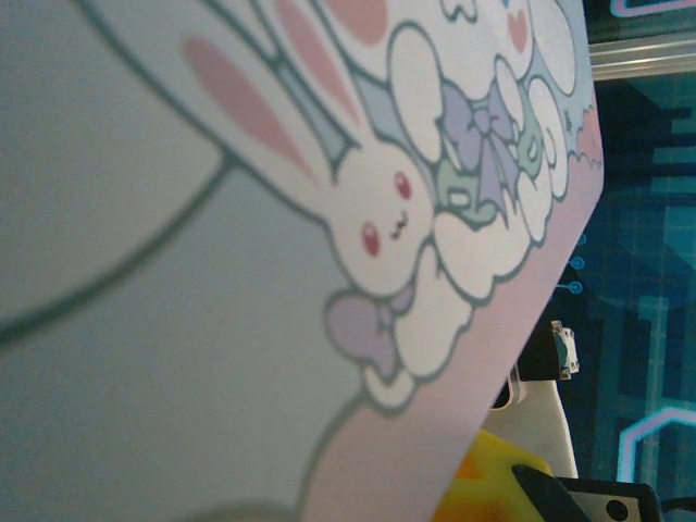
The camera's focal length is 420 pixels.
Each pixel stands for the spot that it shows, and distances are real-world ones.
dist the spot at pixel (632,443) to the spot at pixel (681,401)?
Between the spot at pixel (632,443) and the spot at pixel (681,401), the distance is 84 mm.
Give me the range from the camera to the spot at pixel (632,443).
From where the picture was taken, the spot at pixel (632,443) is about 572 mm away.
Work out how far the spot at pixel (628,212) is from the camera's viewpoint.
The distance between the lens and the spot at pixel (628,212) is 612 mm.
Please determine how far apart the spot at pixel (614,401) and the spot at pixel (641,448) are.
The distance from the spot at pixel (614,401) to the spot at pixel (641,448) is 64 mm.
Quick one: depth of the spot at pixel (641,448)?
Along the camera's viewing axis, the spot at pixel (641,448) is 568 mm out.
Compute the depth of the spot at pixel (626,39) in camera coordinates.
From the lens, the spot at pixel (626,39) is about 605 mm away.
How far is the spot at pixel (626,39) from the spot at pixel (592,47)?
A string stretched from the spot at pixel (626,39) to the spot at pixel (592,47) would measure 43 mm.
